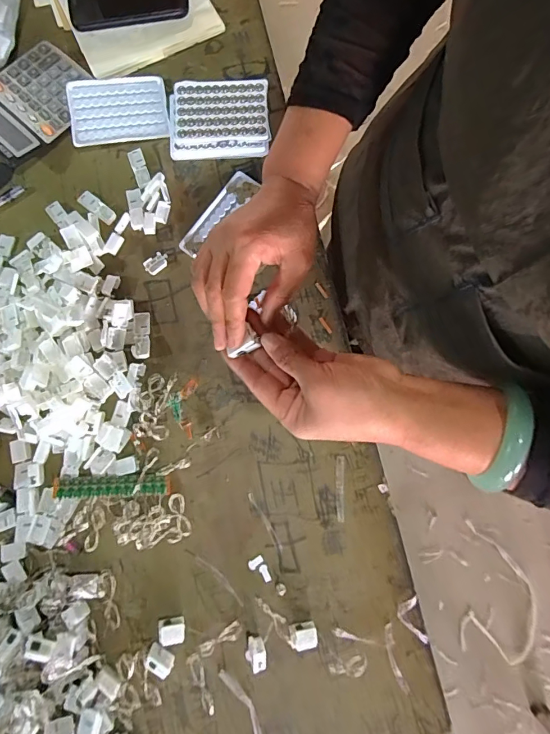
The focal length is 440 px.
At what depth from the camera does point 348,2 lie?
288 millimetres

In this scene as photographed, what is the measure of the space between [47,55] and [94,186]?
205 mm

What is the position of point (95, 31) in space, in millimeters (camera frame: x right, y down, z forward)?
(-252, -474, 509)

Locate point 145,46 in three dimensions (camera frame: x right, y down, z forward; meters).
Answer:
(-0.181, -0.449, 0.515)

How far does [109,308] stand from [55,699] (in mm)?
404

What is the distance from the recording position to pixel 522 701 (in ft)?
4.411

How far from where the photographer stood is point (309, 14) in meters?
1.366

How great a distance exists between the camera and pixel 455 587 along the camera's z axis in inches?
52.26

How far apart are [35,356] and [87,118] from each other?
31.3 centimetres

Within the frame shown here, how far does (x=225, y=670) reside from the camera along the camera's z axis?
540 millimetres

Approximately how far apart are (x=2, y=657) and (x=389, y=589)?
40.5 centimetres

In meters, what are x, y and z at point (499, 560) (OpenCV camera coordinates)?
(0.567, 0.466, 1.327)

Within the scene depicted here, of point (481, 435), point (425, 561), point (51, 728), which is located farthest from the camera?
point (425, 561)

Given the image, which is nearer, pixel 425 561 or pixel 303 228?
pixel 303 228

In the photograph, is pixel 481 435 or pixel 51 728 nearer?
pixel 481 435

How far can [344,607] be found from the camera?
1.810 ft

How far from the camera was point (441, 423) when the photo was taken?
12.61 inches

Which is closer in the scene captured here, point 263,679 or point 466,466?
point 466,466

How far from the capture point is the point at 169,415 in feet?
1.752

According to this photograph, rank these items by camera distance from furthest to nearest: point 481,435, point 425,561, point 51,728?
point 425,561, point 51,728, point 481,435

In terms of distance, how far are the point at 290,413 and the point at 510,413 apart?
147 millimetres

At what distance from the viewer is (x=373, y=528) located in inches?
21.87

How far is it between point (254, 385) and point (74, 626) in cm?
34.6
